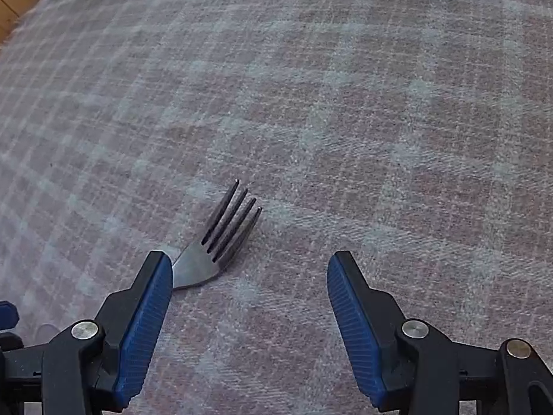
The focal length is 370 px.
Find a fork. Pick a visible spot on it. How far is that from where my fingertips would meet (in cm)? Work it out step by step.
Where the fingertips would meet: at (253, 266), depth ≈ 12.9 cm
Fork: at (209, 253), depth ≈ 17.3 cm
Forward = object depth - fingertip depth = 17.3 - 12.9 = 4.4 cm
Right of the fingertips ≈ -2.1 cm
Down from the fingertips ≈ 0.6 cm
Distance = √(forward² + right² + down²) = √(4.4² + (-2.1)² + 0.6²) = 4.9 cm
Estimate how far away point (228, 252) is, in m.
0.169
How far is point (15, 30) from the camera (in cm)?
50.3
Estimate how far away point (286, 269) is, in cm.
15.6
